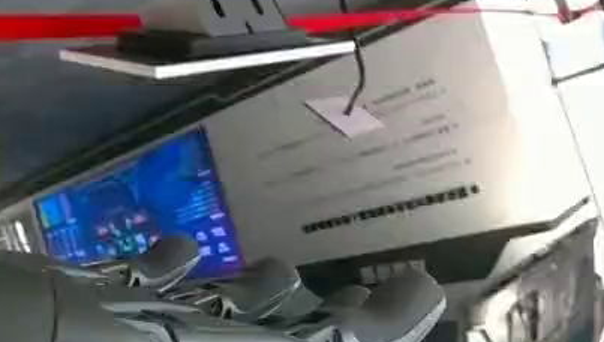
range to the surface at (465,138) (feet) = 15.2
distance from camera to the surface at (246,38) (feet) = 3.8
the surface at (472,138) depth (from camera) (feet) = 15.1
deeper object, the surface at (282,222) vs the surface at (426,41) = surface at (282,222)
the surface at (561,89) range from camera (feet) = 15.8
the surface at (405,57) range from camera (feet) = 15.6
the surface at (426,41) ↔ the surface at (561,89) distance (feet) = 3.4
